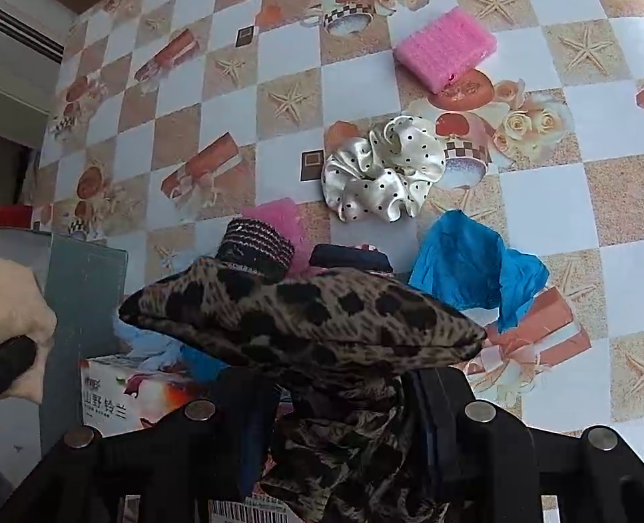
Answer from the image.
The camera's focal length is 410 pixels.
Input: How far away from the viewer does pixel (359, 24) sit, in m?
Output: Pixel (359, 24) sits about 0.327m away.
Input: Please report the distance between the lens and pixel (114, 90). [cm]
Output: 44.8cm or so.
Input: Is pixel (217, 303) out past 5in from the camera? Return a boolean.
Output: False
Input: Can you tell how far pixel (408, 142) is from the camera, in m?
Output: Roughly 0.237m from the viewpoint.
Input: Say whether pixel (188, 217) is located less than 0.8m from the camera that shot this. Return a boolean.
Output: True
